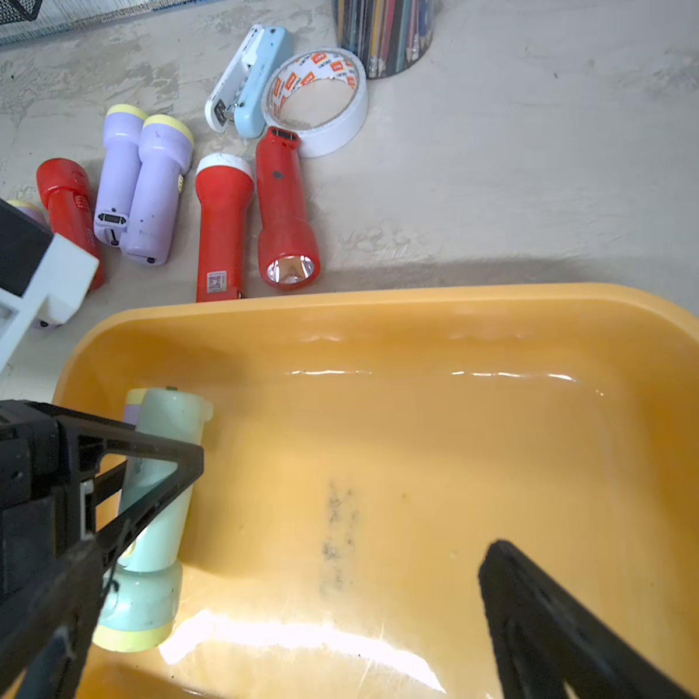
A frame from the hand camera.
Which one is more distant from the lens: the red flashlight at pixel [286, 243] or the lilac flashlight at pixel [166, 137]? The lilac flashlight.
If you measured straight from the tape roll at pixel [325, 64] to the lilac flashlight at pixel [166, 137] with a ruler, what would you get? ~0.155 metres.
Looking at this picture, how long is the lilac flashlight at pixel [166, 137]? ~0.124 metres.
